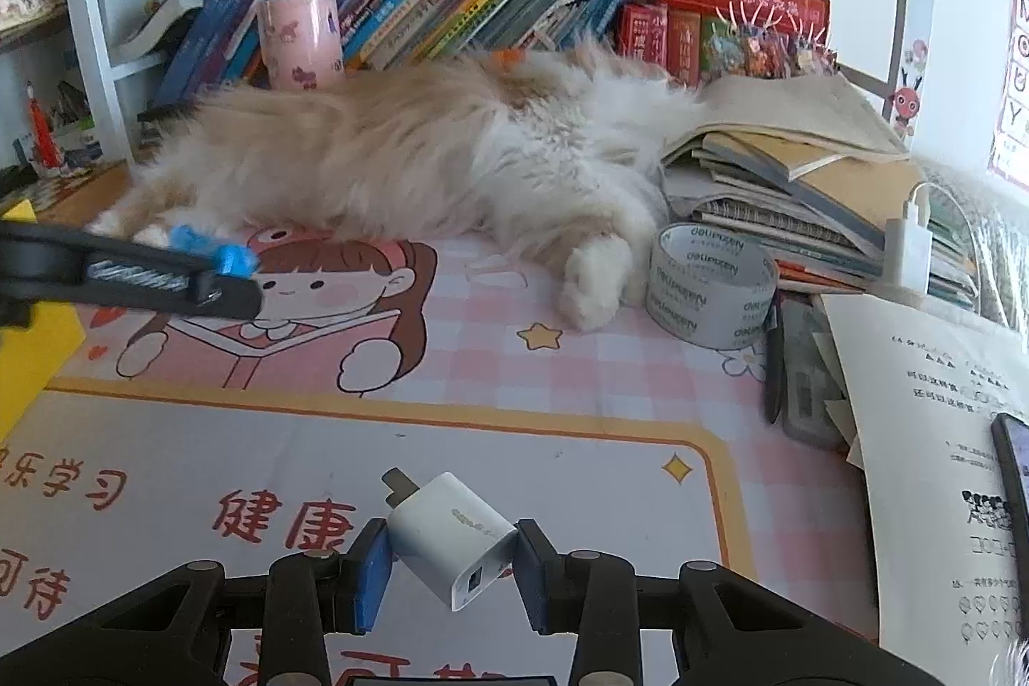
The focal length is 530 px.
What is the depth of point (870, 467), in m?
0.169
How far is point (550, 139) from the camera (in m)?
0.335
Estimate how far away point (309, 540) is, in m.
0.207
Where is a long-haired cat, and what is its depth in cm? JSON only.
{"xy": [541, 151], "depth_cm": 33.2}
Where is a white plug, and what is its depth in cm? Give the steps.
Pixel: (446, 534)
Endpoints: (405, 563), (473, 492)
Span in the image = √((473 − 405)² + (563 − 492)²) = 98 px
Physical span ≈ 2.5 cm
Distance = focal length × physical span ÷ span in the image = 530 × 2.5 ÷ 98 = 13.5 cm
